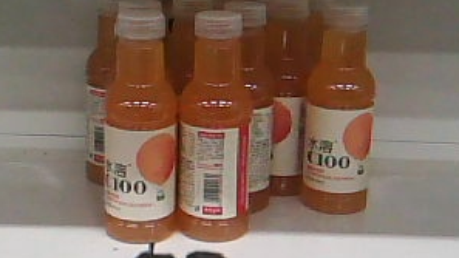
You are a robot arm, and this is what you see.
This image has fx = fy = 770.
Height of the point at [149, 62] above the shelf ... 15.6 cm
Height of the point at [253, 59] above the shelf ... 14.5 cm
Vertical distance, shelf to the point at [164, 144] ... 9.0 cm
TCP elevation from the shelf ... 24.7 cm
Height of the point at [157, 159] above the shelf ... 7.7 cm
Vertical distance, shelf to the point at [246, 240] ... 0.0 cm
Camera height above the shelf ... 31.4 cm
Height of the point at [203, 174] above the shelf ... 6.3 cm
